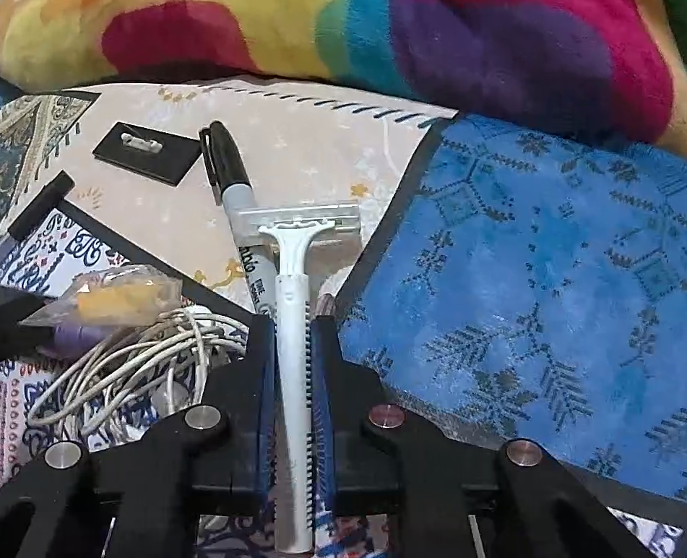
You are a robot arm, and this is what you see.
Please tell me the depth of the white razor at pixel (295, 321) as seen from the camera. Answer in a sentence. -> The depth at the white razor at pixel (295, 321) is 4.8 inches.
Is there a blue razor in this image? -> No
